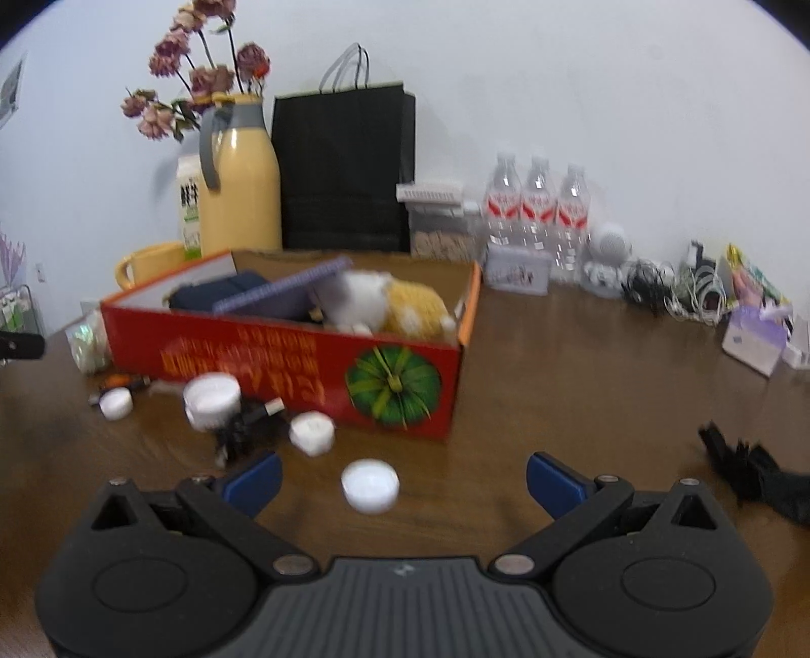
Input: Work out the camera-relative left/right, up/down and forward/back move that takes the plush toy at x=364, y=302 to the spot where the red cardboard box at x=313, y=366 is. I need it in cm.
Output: 2.7 to the left, 4.7 down and 4.3 back
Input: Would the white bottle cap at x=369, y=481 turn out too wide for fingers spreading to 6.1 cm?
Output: No.
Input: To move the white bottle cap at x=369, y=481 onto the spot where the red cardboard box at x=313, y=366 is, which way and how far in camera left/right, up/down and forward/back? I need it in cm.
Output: 3.9 to the left, 6.1 up and 3.8 forward
